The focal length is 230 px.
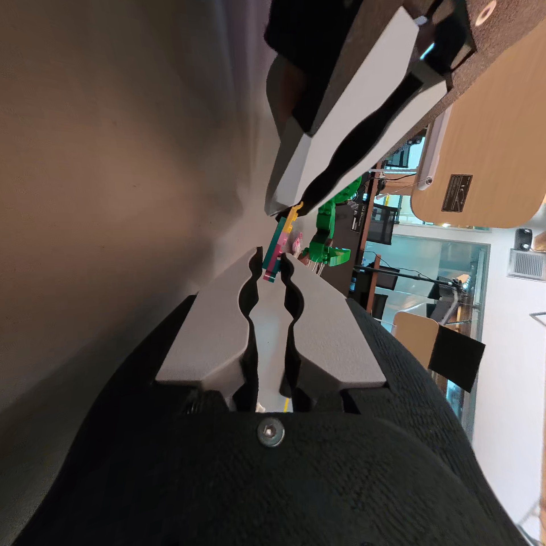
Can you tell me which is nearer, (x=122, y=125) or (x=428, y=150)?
(x=122, y=125)

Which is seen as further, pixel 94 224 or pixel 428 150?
pixel 428 150

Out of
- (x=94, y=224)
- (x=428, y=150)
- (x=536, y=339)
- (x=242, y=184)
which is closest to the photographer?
(x=94, y=224)

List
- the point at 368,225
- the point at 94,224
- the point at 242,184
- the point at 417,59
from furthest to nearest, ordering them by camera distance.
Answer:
the point at 368,225
the point at 242,184
the point at 417,59
the point at 94,224

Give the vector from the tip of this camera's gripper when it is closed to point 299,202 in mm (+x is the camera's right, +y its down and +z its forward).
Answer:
(16, -28, -17)

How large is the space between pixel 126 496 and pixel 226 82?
0.16 metres

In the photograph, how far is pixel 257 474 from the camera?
0.145 feet

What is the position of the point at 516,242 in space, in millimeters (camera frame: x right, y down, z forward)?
(3364, -427, 3168)

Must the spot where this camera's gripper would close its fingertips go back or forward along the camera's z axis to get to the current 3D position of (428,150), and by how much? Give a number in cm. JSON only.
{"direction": "forward", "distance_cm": 27.8}

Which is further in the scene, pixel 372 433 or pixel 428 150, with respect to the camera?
pixel 428 150

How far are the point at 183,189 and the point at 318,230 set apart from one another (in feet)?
0.66

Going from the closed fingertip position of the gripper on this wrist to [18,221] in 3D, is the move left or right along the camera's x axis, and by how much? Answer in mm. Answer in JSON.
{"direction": "left", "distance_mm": 63}

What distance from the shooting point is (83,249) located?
71mm

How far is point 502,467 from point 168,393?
4.47 meters

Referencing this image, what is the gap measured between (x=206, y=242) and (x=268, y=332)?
0.501 feet

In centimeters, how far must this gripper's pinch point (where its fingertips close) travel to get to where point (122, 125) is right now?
9.8

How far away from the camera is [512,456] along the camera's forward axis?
2719 mm

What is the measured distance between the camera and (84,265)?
0.07 metres

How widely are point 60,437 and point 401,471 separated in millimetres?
101

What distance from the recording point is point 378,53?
0.07 metres

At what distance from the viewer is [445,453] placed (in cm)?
5.0

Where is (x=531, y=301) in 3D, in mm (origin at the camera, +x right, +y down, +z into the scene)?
(3391, 372, 3010)

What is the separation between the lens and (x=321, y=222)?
26.6 centimetres

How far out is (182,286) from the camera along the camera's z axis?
4.53 inches

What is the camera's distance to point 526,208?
446 mm

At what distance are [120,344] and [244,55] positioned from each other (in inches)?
6.21

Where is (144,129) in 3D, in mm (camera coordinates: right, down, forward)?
(-46, -51, 82)
